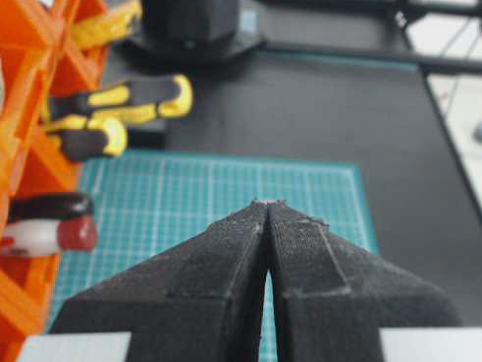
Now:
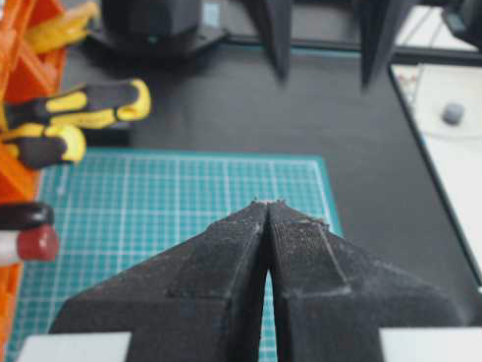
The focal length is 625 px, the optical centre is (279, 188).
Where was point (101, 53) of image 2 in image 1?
[139, 57]
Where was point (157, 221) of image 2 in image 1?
[190, 224]
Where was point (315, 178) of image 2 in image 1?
[349, 187]
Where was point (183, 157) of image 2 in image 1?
[217, 162]
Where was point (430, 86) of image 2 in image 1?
[463, 102]
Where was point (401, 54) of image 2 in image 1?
[437, 66]
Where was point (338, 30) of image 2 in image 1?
[374, 40]
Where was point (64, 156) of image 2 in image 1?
[105, 150]
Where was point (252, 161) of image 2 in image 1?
[286, 168]
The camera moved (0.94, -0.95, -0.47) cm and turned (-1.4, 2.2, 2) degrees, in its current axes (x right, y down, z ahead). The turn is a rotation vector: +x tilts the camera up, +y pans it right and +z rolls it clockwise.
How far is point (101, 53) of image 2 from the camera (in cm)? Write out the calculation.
Match in image 1: (139, 57)
Lens distortion: small
With the camera's turn undone = (139, 57) rotated by (1.4, -2.2, -2) degrees = (108, 45)
Shift in y = 45 - 53 = -8 px, too small to triangulate
Estimated depth ≈ 76.0 cm
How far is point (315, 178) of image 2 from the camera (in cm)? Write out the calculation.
Match in image 1: (349, 187)
Lens distortion: small
With the camera's turn undone = (349, 187) rotated by (1.4, -2.2, -2) degrees = (324, 170)
Shift in x = 324 - 315 = 9 px, too small to triangulate
Estimated depth ≈ 65.2 cm
